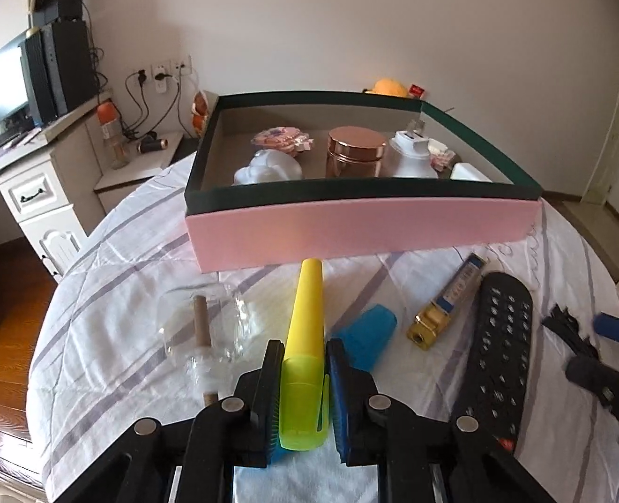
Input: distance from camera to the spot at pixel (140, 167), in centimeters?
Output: 87.0 cm
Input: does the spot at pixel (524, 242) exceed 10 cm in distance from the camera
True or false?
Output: True
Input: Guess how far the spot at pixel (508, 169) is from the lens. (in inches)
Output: 8.7 in
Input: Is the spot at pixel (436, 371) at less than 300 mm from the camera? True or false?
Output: True
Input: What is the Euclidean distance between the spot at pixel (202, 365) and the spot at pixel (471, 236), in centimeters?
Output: 20.5 cm
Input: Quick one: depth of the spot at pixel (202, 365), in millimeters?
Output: 124 mm
